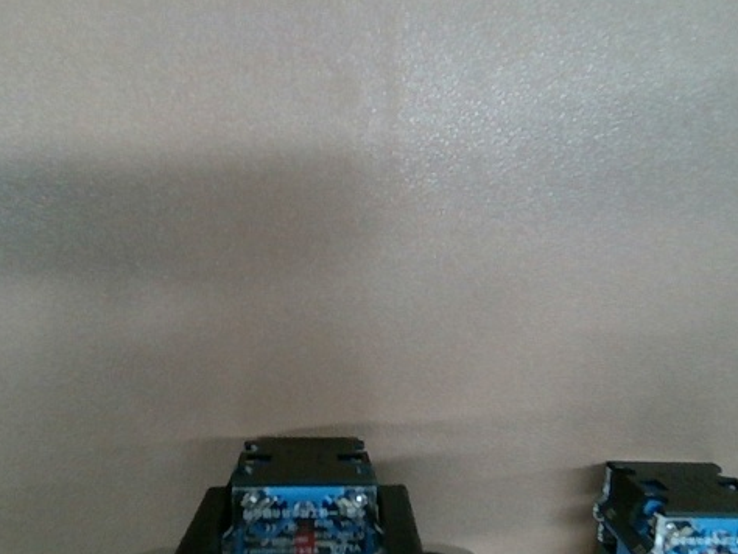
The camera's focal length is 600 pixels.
### Need depth of the spot at column 366, row 531 from the camera. (in centimeters)
13.5

### depth of the spot at column 514, row 279
(in centimeters)
15.7

### Tell me the distance between the camera and the spot at column 601, row 234. (in centimeters)
15.6

### In this picture, how far from the camera is the spot at column 147, row 486, in centimeters?
16.0

### Taking 7 cm as the threshold, is the spot at column 477, row 361 beyond it from the camera?
yes

### Say the depth of the spot at column 8, row 433. (in centimeters)
15.4

